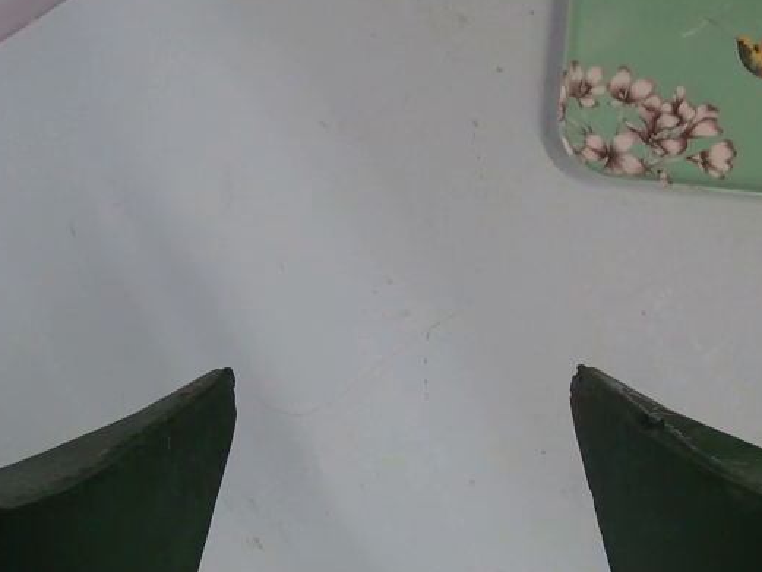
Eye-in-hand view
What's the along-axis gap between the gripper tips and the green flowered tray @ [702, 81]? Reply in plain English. Counting only the direction the gripper points, the green flowered tray @ [702, 81] is ahead of the jaw tips by 32.5 cm.
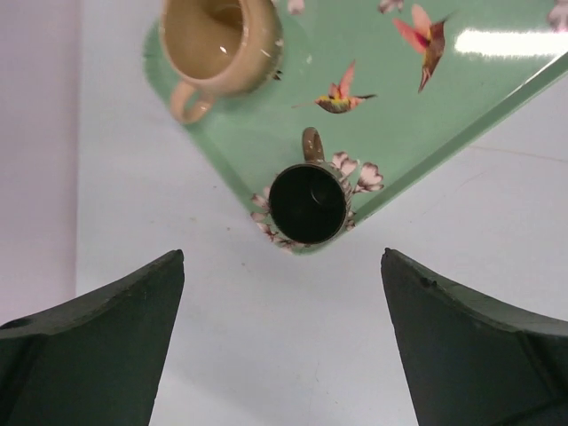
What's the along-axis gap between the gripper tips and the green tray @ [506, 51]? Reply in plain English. Counting only the direction the gripper points, the green tray @ [506, 51] is ahead of the jaw tips by 20.7 cm.
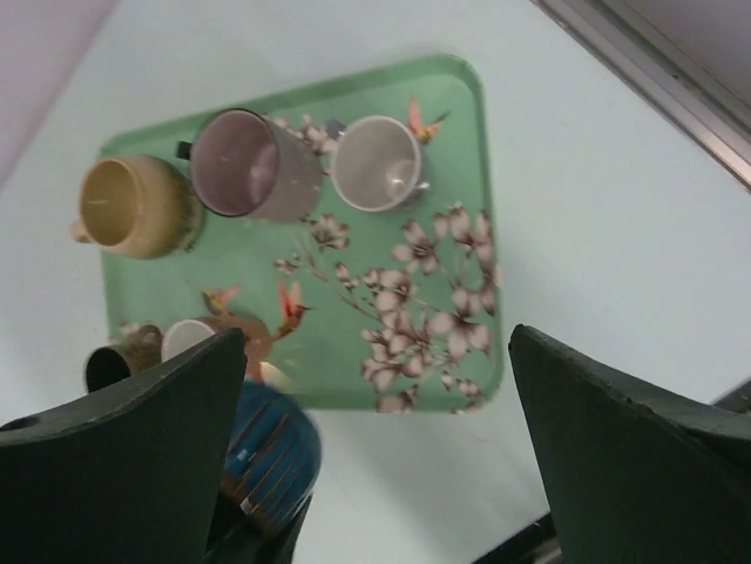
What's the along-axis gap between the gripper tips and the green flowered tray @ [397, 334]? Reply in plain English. Counting only the direction the gripper points, the green flowered tray @ [397, 334] is ahead of the jaw tips by 15.0 cm.
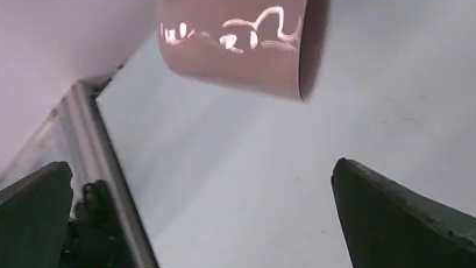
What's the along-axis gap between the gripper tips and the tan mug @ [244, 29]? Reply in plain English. Counting only the direction the gripper points, the tan mug @ [244, 29] is ahead of the jaw tips by 10.1 cm.
